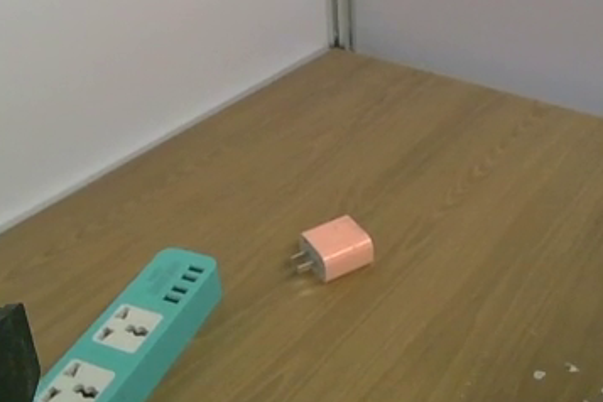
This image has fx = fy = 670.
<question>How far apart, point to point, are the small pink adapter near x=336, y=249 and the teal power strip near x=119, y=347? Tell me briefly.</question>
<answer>0.165 m</answer>
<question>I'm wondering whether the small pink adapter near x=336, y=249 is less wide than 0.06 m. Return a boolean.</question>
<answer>True</answer>
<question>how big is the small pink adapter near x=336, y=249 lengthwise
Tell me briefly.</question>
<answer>It's 0.064 m long.</answer>
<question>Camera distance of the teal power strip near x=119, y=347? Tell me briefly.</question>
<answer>Approximately 0.414 m.</answer>
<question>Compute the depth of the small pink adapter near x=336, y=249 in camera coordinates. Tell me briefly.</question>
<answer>The depth is 0.493 m.</answer>
